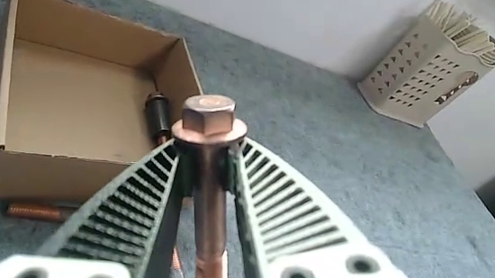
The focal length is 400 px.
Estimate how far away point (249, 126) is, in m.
0.440
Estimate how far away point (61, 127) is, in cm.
30.4
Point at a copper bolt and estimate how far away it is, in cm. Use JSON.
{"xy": [210, 202], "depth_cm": 11.4}
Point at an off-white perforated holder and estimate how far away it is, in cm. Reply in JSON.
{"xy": [426, 70], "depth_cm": 60.9}
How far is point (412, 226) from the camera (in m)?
0.481
